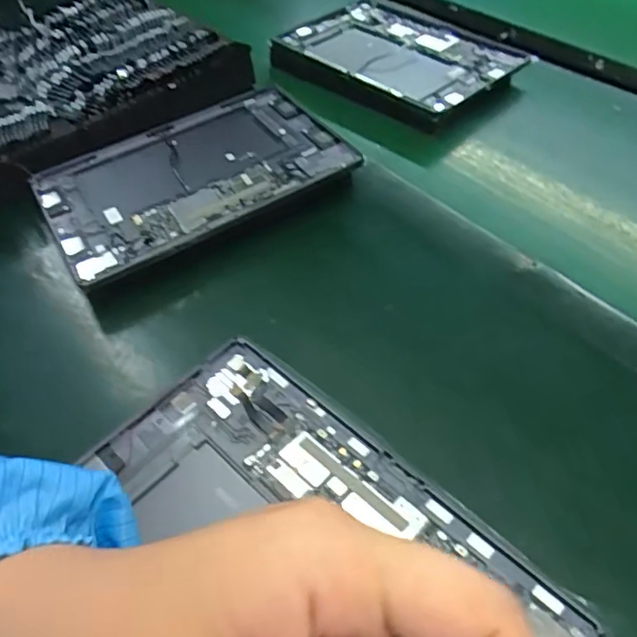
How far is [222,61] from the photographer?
1.907 ft

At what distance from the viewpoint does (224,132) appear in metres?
0.540

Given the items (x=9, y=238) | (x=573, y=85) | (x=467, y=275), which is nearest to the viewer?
(x=467, y=275)

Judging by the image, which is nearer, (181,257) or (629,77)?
(181,257)

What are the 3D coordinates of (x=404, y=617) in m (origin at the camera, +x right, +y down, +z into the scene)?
(0.018, 0.064, 0.121)

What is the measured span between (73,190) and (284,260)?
195 mm

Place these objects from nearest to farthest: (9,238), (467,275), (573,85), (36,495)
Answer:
(36,495) → (467,275) → (9,238) → (573,85)

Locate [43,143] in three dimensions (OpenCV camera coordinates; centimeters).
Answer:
(-24.6, -15.7, 50.8)

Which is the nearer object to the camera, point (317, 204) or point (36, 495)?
point (36, 495)

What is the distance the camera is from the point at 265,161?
0.493m

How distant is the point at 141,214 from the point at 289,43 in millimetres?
346

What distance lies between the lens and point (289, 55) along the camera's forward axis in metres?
0.662

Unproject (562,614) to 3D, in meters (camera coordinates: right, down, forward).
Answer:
(0.113, 0.137, 0.262)

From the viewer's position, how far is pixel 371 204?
0.490m

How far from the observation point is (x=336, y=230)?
1.566ft

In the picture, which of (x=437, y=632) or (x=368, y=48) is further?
(x=368, y=48)

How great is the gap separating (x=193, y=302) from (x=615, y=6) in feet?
3.312

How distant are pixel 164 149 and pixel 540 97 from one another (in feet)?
1.348

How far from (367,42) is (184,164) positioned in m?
0.325

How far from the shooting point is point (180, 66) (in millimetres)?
572

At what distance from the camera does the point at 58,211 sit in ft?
1.545

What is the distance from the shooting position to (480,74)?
622 millimetres

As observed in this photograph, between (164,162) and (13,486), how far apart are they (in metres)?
0.387
